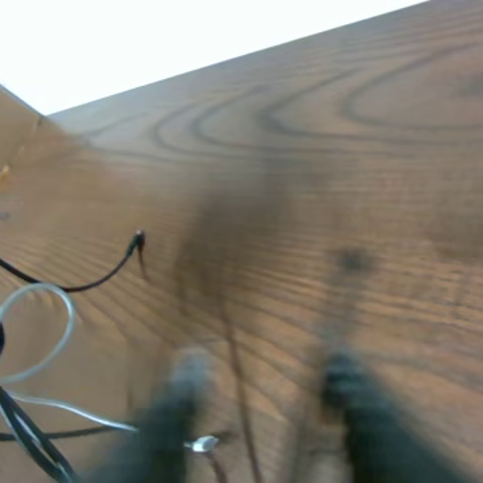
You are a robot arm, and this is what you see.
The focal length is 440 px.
The axial distance from the jaws to the wooden side board at (450, 140) is 8.4 inches.
The left/right gap between the gripper fingers and the wooden side board at (450, 140) measures 4.9 inches to the right.
In the tool frame, the wooden side board at (450, 140)'s up/down displacement from the approach line is 0.5 inches up.
